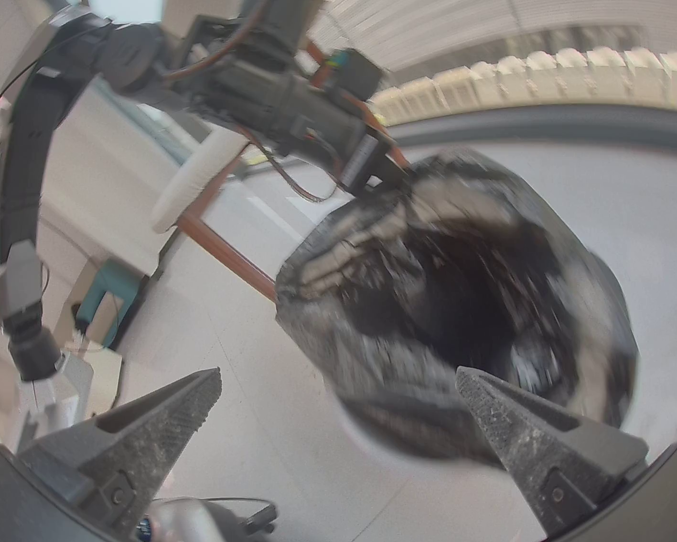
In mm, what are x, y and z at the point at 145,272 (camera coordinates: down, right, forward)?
(44, -2109, 2292)

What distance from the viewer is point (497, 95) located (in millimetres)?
501

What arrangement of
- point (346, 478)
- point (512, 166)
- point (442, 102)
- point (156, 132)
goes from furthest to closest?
point (156, 132) → point (442, 102) → point (512, 166) → point (346, 478)

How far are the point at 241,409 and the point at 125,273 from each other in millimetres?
2789

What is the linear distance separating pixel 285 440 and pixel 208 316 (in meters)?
0.75

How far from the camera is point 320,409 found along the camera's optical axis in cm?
48.1

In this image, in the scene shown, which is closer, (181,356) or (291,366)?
(291,366)

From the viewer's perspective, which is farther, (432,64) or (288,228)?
(288,228)

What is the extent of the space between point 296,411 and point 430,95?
0.94 m

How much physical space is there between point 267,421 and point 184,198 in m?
0.53

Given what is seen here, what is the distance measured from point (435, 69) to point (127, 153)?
3.10 m

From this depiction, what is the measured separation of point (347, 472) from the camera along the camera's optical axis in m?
0.38

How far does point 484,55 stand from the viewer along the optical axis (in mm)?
430

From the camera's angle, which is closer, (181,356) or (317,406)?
(317,406)

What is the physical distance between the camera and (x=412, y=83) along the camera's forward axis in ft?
2.07

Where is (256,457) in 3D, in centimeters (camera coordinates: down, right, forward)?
(44.1, -19.1, 49.5)

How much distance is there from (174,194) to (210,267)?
1.23 meters

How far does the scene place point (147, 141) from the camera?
6.911ft

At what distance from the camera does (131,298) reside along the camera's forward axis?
7.373 ft

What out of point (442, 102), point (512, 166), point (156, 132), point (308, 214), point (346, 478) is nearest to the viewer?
point (346, 478)

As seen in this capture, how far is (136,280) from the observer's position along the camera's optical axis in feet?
7.97

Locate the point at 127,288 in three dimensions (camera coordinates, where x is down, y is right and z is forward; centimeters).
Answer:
(22.6, -229.3, 220.2)

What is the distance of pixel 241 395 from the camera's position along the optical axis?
64.1 centimetres
